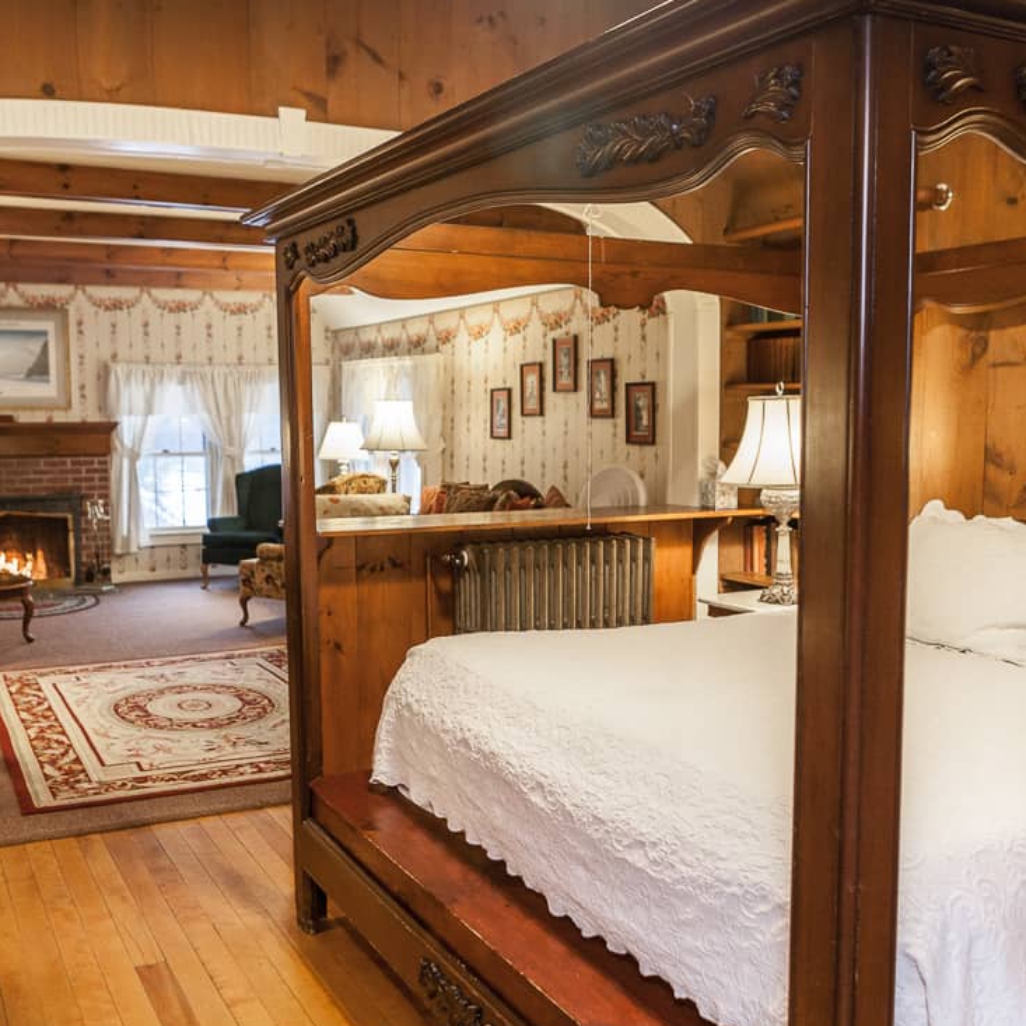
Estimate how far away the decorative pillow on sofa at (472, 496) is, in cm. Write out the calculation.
Edges: (445, 499), (507, 496)
True span ≈ 35.6 cm
Apparent span = √((507 − 445)² + (499 − 496)²) = 62 px
Focal length ≈ 1180 px
Depth = focal length × true span / apparent span = 1180 × 35.6 / 62 = 677.5 cm
